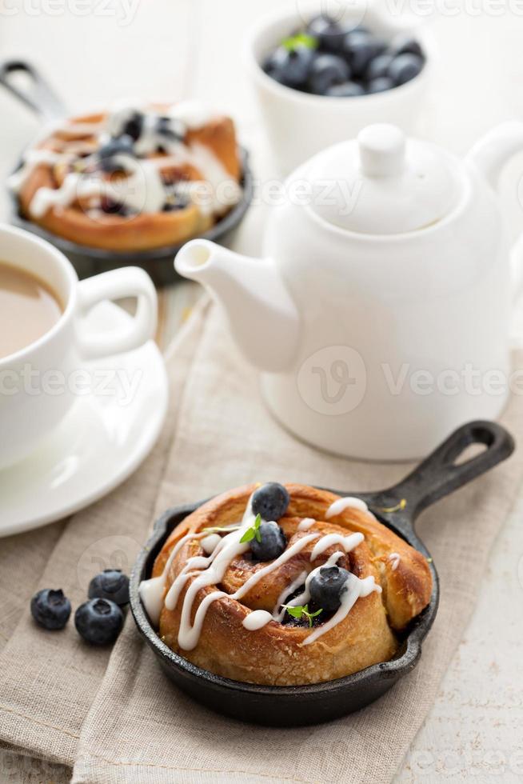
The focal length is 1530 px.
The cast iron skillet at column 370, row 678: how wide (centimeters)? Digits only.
9
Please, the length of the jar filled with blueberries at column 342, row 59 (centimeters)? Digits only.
8
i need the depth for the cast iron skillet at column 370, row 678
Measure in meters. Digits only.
0.50
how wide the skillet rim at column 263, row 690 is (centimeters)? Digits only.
10
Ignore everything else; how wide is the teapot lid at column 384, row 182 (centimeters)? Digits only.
6
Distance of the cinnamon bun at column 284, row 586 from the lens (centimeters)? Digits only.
51
